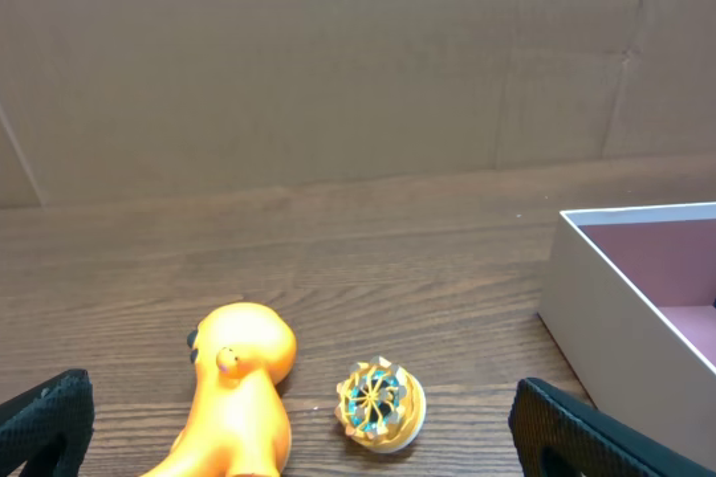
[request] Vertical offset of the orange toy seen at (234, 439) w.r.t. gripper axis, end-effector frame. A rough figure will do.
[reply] 10 cm down
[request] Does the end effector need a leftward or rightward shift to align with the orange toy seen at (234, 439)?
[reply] left
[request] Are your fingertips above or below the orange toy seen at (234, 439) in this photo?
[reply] above
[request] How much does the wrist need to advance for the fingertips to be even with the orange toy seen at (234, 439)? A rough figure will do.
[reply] 7 cm
